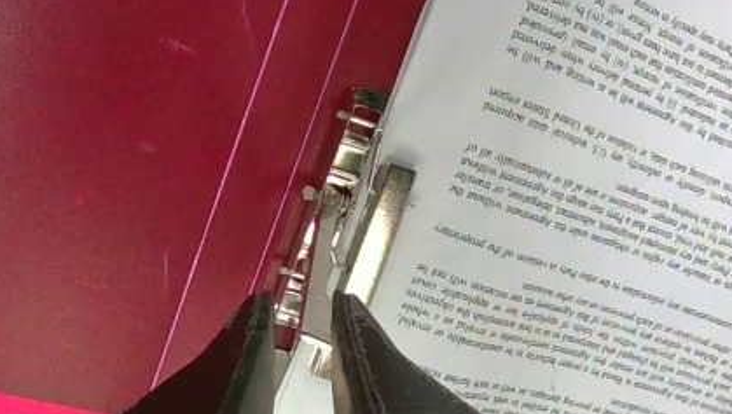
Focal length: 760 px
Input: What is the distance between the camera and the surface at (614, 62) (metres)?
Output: roughly 0.235 metres
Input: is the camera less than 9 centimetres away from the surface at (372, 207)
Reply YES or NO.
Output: NO
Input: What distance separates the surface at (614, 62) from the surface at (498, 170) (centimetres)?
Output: roughly 4.8 centimetres
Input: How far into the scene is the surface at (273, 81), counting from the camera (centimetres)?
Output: roughly 21.1 centimetres
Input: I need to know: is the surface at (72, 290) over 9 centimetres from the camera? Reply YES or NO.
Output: YES
